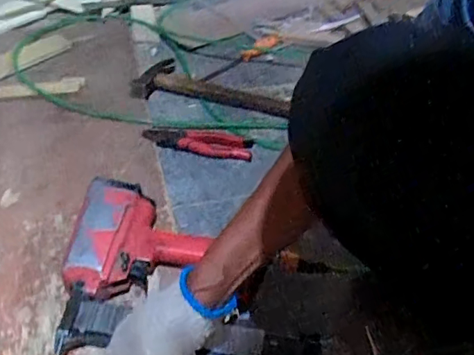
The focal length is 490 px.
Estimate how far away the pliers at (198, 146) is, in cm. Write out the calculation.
Edge pixels: (141, 134), (253, 144)
Actual size across the line of sight: about 19.5 cm
Size in pixels = sqrt((253 - 141)^2 + (144 - 134)^2) = 112 px
Distance = focal length * actual size / size in pixels = 490 * 19.5 / 112 = 85.3 cm
